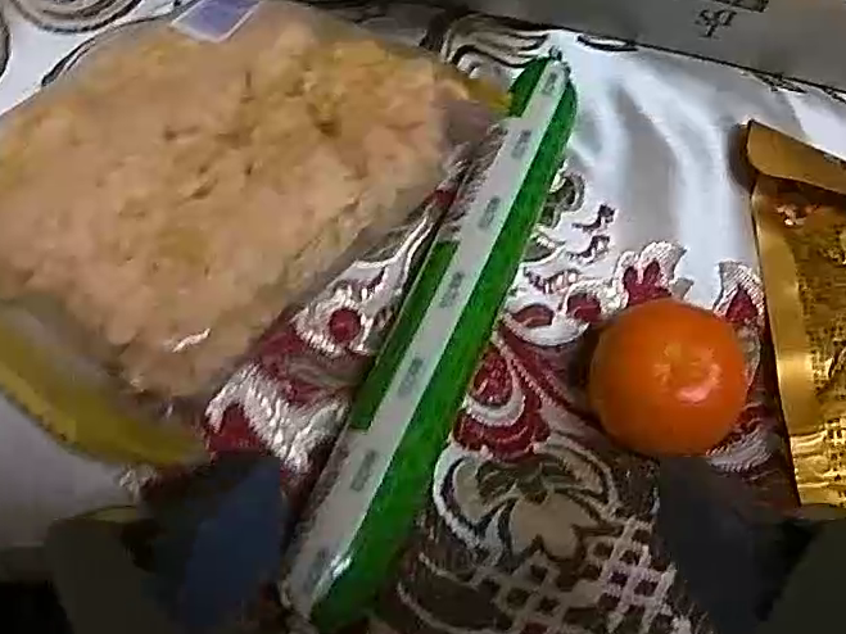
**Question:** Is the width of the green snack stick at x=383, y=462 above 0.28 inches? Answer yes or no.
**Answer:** yes

